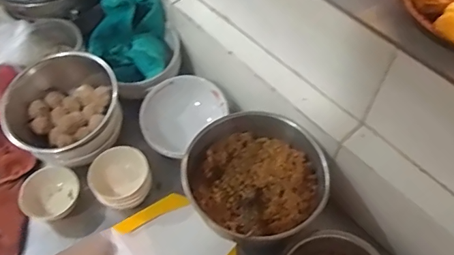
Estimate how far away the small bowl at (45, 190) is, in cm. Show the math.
Edge pixels: (18, 193), (79, 193)
Actual size ~ 10.7 cm
Size in pixels = 79 - 18 = 61 px
Focal length ~ 430 px
Depth = focal length * actual size / size in pixels = 430 * 10.7 / 61 = 75.4 cm
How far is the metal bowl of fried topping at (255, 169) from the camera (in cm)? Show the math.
Edge pixels: (180, 175), (330, 175)
Actual size ~ 24.2 cm
Size in pixels = 330 - 180 = 150 px
Depth = focal length * actual size / size in pixels = 430 * 24.2 / 150 = 69.4 cm
